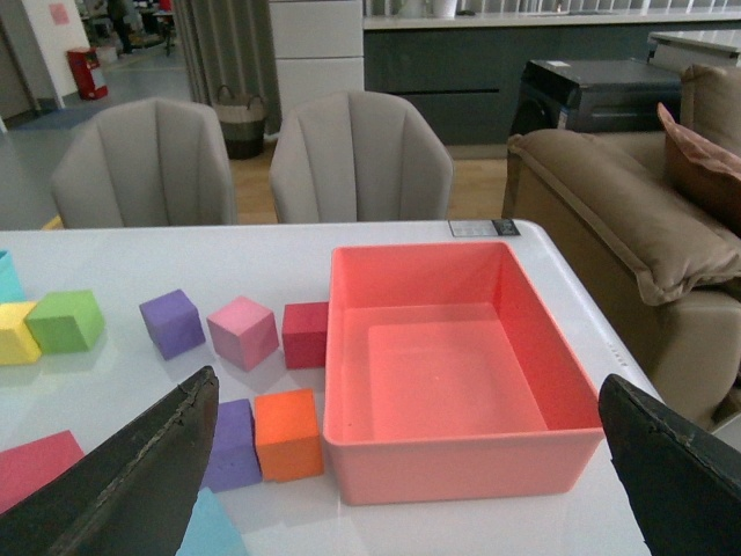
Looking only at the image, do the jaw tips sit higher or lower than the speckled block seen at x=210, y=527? higher
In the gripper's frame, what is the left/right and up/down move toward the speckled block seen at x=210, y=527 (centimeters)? left: 13.3, down: 27.1
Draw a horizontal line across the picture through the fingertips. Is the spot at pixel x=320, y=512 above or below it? below
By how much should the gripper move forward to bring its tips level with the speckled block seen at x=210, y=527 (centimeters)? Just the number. 13.5
